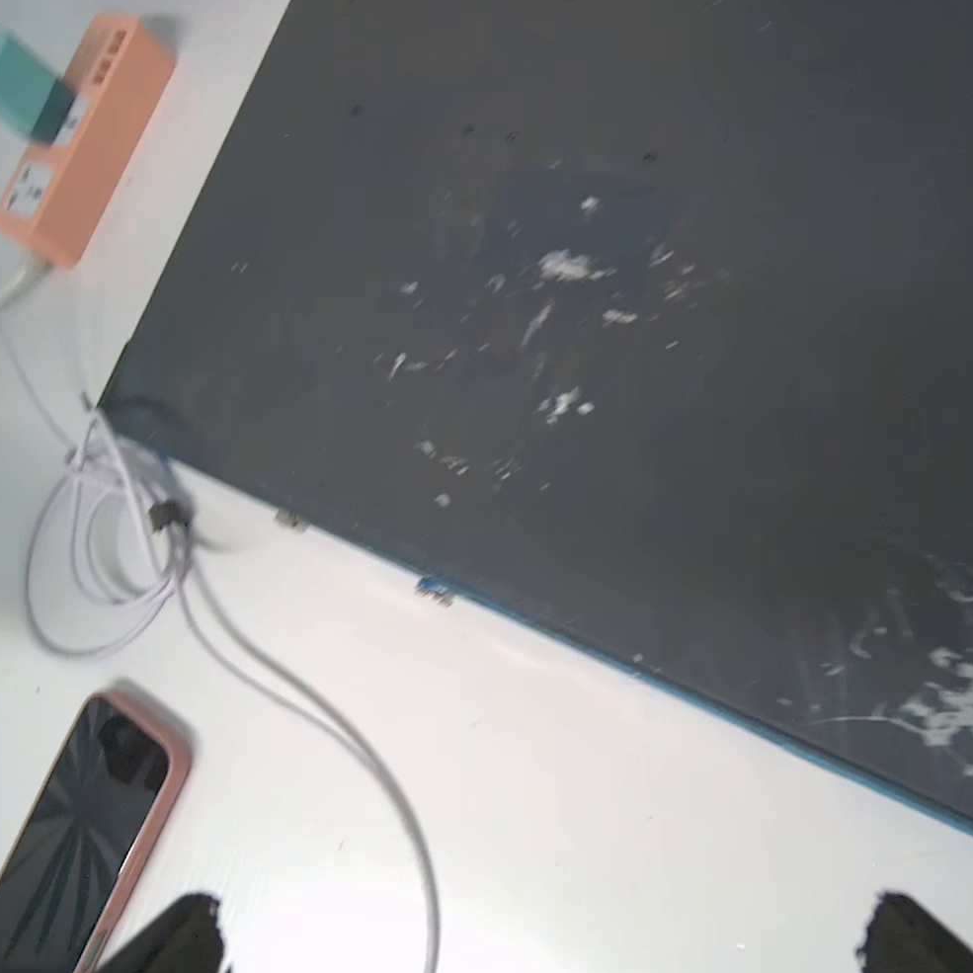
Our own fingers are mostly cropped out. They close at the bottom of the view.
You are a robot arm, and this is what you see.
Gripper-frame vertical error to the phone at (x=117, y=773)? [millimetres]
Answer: The gripper should go 157 mm down.
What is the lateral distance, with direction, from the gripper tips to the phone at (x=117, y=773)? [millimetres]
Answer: Probably 216 mm to the left.
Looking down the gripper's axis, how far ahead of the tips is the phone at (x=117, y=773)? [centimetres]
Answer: About 19 cm along the axis.
